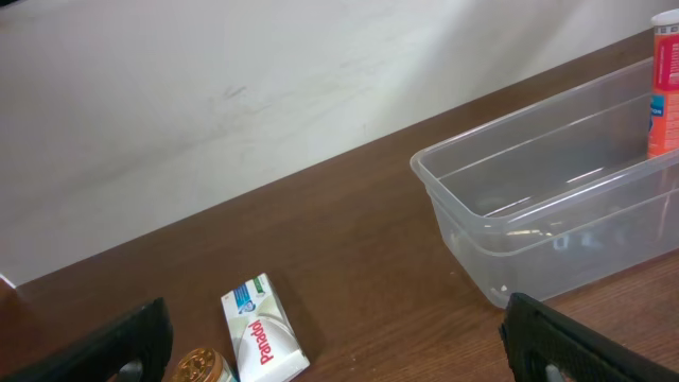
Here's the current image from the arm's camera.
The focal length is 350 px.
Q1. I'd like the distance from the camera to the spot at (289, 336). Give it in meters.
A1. Roughly 0.282 meters.

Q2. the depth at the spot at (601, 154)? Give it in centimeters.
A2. The spot at (601, 154) sits about 34.9 centimeters away.

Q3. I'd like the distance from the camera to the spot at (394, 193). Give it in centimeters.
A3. Depth: 46.3 centimeters.

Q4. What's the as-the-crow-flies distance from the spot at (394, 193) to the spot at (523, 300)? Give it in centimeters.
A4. Approximately 37.8 centimeters.

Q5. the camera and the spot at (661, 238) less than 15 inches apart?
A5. Yes

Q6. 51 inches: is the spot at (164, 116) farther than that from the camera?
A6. No

